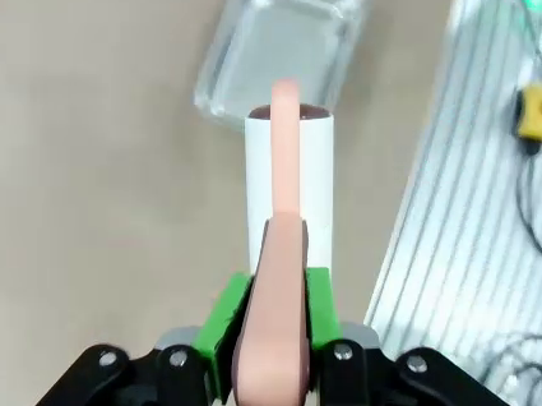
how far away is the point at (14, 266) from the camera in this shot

474 mm

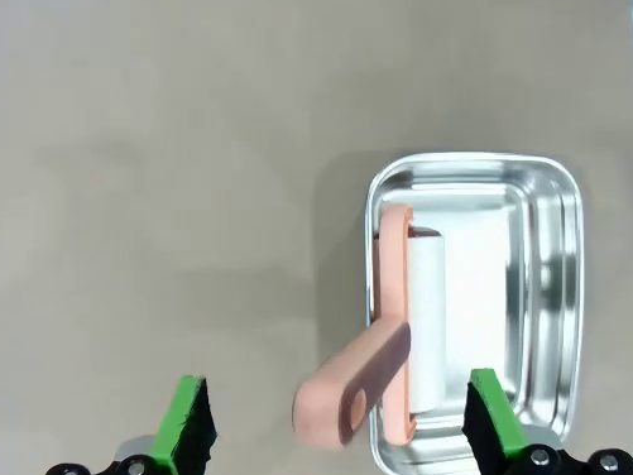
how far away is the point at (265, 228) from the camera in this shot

288 mm

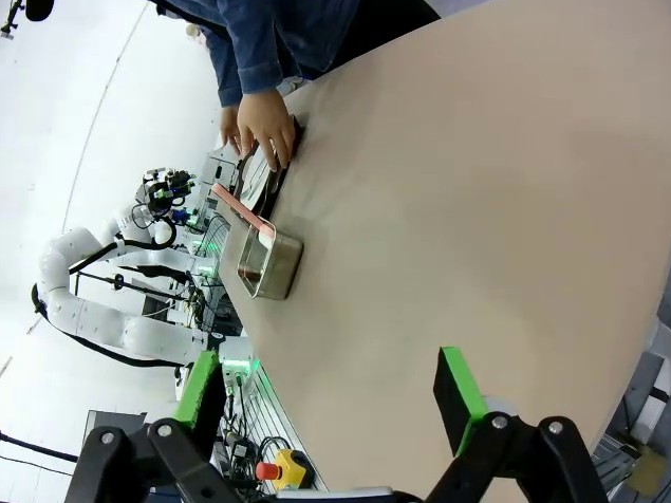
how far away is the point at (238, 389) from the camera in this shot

1064 mm

